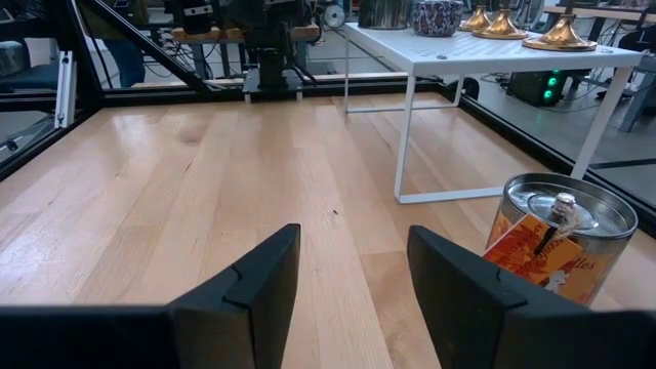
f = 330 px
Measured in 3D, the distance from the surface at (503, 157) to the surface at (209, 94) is 0.557 meters.
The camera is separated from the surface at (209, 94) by 0.684 meters.
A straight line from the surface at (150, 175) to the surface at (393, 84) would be 0.517 meters long.
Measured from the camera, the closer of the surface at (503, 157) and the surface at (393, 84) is the surface at (503, 157).
